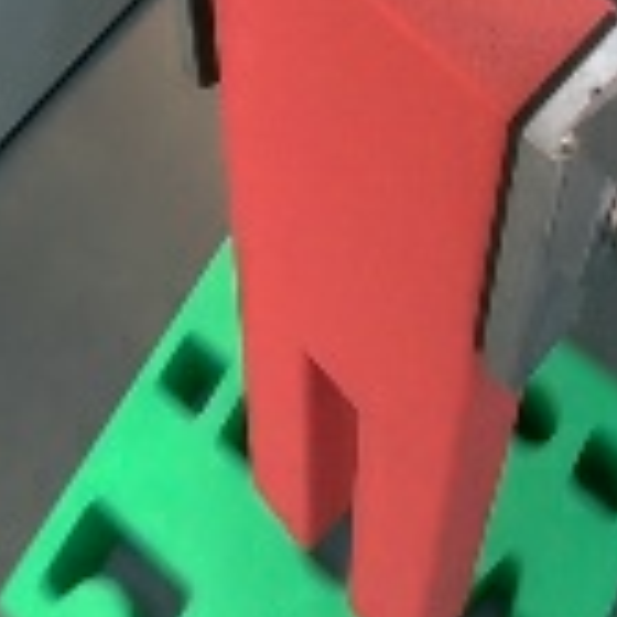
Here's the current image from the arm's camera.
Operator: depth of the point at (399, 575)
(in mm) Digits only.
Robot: 200
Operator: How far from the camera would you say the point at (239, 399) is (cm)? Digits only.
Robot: 41.9
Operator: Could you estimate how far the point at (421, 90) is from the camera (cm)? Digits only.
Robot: 11.9
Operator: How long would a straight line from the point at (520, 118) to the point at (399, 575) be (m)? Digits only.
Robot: 0.111
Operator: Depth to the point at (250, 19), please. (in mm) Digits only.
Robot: 144
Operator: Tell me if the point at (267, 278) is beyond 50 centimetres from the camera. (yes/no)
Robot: No.
